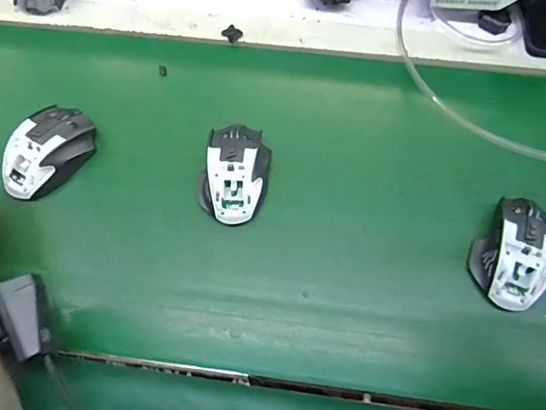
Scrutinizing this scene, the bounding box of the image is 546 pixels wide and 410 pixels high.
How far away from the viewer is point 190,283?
438mm

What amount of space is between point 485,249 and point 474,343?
93 millimetres

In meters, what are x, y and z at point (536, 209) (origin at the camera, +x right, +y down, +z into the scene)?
(0.274, 0.005, 0.433)

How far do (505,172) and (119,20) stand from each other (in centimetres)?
53.5

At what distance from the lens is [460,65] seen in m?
0.552

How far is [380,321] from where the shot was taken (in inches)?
16.26

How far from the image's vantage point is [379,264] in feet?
1.483

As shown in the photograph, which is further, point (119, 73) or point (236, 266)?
point (119, 73)

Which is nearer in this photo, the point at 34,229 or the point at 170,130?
the point at 34,229

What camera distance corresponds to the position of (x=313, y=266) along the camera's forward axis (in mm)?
455

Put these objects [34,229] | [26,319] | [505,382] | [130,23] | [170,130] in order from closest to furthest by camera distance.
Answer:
1. [26,319]
2. [505,382]
3. [34,229]
4. [170,130]
5. [130,23]

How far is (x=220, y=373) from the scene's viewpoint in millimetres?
393

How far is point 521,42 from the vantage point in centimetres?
54.7

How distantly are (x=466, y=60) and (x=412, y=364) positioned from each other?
388mm

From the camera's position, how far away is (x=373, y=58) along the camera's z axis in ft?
1.769

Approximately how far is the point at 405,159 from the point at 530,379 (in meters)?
0.259

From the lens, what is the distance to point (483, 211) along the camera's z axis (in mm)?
462

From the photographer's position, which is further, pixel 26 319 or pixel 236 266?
pixel 236 266

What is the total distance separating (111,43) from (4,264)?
310mm

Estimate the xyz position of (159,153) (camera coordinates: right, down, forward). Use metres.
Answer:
(-0.137, -0.061, 0.511)

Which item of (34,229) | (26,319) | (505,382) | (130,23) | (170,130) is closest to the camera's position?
(26,319)

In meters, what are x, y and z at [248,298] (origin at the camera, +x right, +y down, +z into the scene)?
(-0.024, 0.094, 0.426)

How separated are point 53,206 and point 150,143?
0.423 feet
